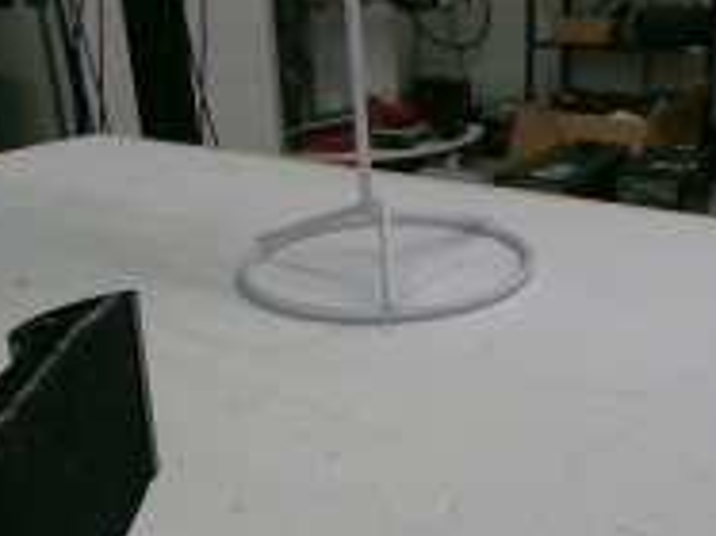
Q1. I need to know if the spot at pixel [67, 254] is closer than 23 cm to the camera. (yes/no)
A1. no

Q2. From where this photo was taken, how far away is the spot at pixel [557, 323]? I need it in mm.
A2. approx. 319 mm

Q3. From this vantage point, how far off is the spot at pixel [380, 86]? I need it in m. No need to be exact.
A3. approx. 3.51 m

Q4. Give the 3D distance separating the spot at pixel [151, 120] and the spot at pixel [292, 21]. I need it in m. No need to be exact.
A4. approx. 1.91 m

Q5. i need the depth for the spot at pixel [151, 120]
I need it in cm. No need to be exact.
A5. approx. 163 cm

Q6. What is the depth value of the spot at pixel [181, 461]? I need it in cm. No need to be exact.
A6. approx. 25 cm

